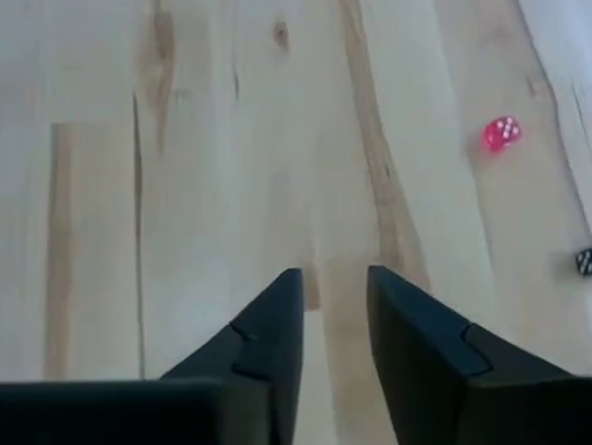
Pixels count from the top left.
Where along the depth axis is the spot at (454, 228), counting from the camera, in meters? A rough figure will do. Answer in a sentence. I'd say 0.22 meters.
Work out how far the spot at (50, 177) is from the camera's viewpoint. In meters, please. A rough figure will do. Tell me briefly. Somewhere near 0.23 meters.
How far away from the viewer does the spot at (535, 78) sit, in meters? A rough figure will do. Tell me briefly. Depth: 0.25 meters.
